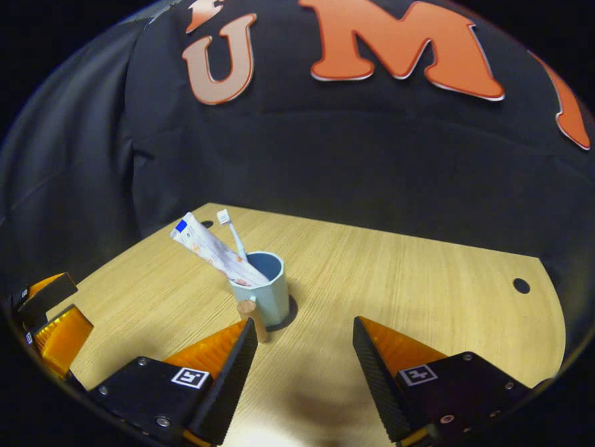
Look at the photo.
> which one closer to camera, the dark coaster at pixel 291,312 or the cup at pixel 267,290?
The cup, it seems.
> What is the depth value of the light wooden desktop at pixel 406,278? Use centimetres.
Looks like 35.2 cm.
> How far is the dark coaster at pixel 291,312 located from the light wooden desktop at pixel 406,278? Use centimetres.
Somewhere around 22.1 cm.
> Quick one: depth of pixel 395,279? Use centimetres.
It's 35.5 cm away.
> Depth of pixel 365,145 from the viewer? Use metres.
Somewhere near 0.380 m.
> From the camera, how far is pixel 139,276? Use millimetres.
390 mm or so.
